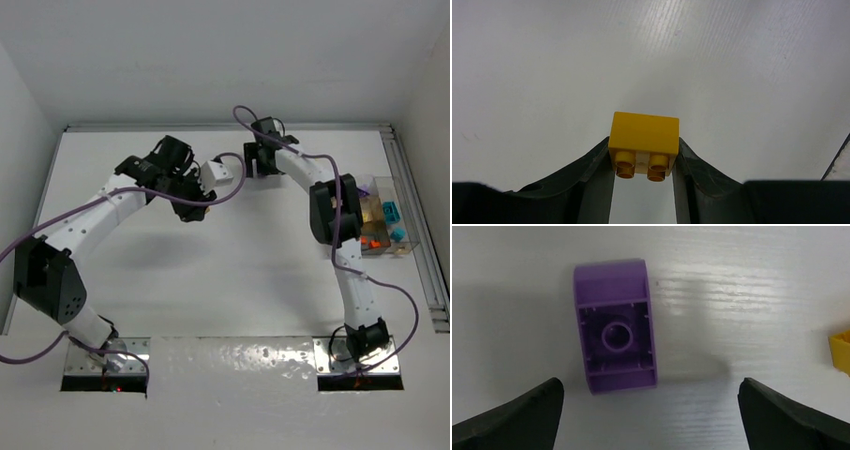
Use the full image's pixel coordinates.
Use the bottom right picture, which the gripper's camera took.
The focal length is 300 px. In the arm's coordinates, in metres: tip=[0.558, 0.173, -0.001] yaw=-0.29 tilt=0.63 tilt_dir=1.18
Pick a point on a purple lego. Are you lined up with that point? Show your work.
Purple lego: pixel (613, 327)
Where the gripper would land if it went straight down: (649, 385)
Offset right in the image ~ -0.016 m
Offset up in the image ~ 0.032 m
Image right, in the arm's axes = (cos(yaw), sin(yaw)) = (cos(-0.29), sin(-0.29)) = (0.958, -0.286)
Image up, in the arm's axes = (-sin(yaw), cos(yaw)) = (0.286, 0.958)
Move = offset right * image right + offset up * image up = -0.016 * (0.958, -0.286) + 0.032 * (0.286, 0.958) = (-0.006, 0.035) m
Goal = tip + move = (0.558, 0.173) + (-0.006, 0.035) = (0.552, 0.208) m
Length of the move = sqrt((-0.006)**2 + 0.035**2) = 0.036 m
Lined up (within 0.02 m)? 0.036 >= 0.02, so no
